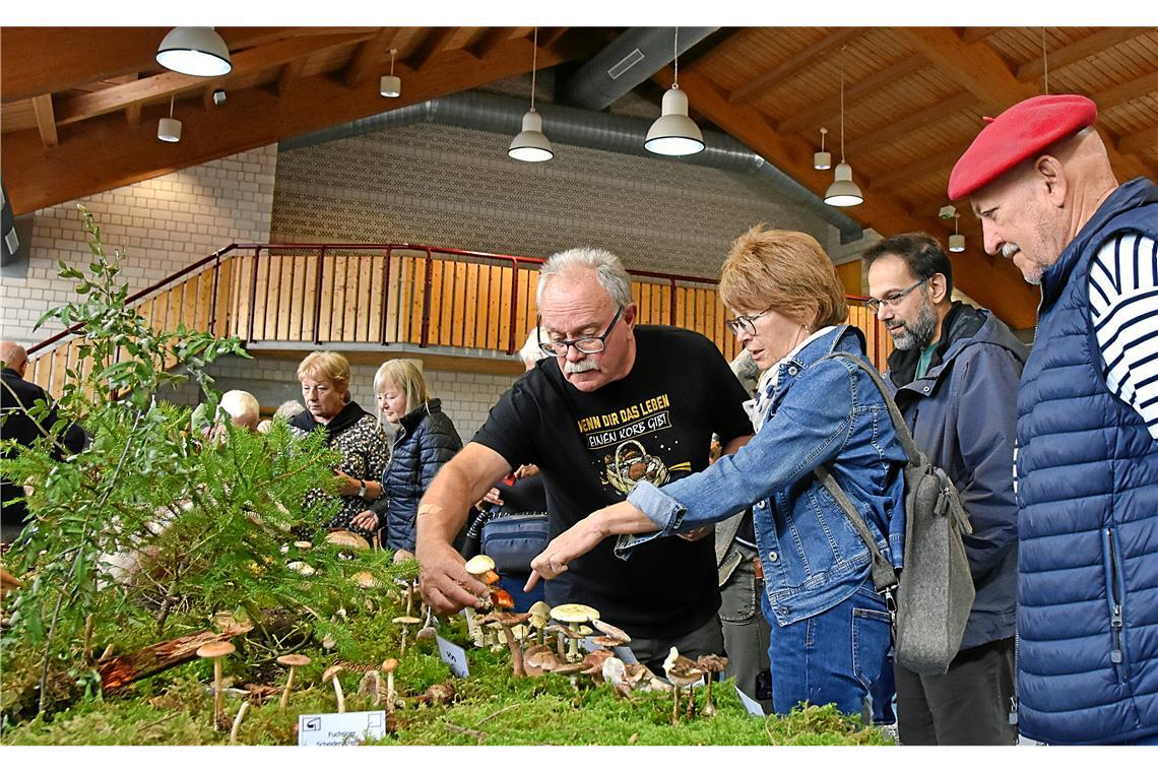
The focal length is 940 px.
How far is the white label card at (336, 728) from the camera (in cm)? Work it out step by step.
Opposite edges: (297, 731), (386, 727)
Actual size ≈ 11.4 cm
Apparent size = √((386 − 297)² + (731 − 727)²) = 89 px
Distance = focal length × actual size / apparent size = 940 × 11.4 / 89 = 120.4 cm
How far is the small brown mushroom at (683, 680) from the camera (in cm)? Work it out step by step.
Opposite edges: (671, 648), (680, 719)
Actual size ≈ 10.7 cm
Apparent size = √((680 − 671)² + (719 − 648)²) = 72 px
Distance = focal length × actual size / apparent size = 940 × 10.7 / 72 = 139.7 cm
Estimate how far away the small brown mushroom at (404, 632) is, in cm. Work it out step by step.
Opposite edges: (402, 616), (402, 655)
Actual size ≈ 7.5 cm
Apparent size = 655 − 616 = 39 px
Distance = focal length × actual size / apparent size = 940 × 7.5 / 39 = 180.8 cm
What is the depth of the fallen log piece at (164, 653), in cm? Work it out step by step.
Opposite edges: (100, 681), (251, 624)
Actual size ≈ 24.6 cm
Apparent size = √((251 − 100)² + (681 − 624)²) = 161 px
Distance = focal length × actual size / apparent size = 940 × 24.6 / 161 = 143.6 cm
